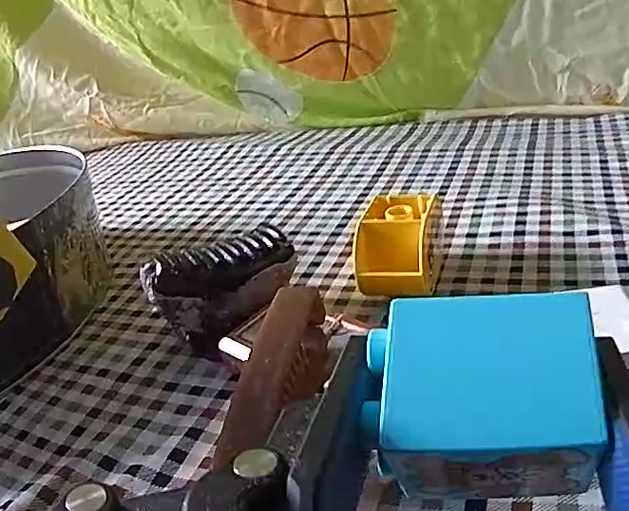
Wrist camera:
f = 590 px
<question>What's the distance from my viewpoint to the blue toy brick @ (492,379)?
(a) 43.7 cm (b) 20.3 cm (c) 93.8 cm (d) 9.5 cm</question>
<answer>d</answer>
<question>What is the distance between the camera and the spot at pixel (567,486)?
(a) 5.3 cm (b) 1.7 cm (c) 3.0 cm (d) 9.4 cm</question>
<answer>d</answer>
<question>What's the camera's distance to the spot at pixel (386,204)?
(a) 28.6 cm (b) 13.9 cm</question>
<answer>a</answer>
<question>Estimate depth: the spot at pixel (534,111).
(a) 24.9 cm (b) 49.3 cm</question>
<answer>b</answer>
